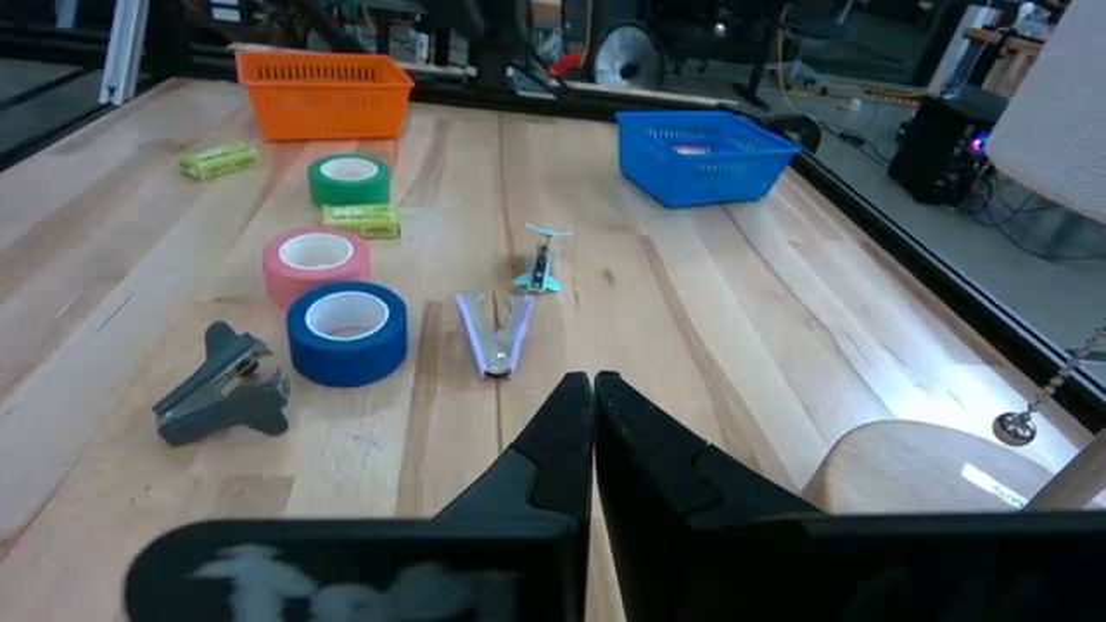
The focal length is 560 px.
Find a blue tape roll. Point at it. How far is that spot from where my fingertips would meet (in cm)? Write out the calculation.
Where the fingertips would meet: pixel (603, 405), depth ≈ 10.9 cm
Blue tape roll: pixel (348, 318), depth ≈ 29.7 cm
Ahead = object depth - fingertip depth = 29.7 - 10.9 = 18.8 cm
Right of the fingertips ≈ -11.6 cm
Down from the fingertips ≈ -1.4 cm
Total distance = sqrt(ahead^2 + right^2 + down^2) = sqrt(18.8^2 + (-11.6)^2 + (-1.4)^2) = 22.1 cm
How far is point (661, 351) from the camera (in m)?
0.34
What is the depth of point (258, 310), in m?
0.32
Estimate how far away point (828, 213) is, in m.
0.56
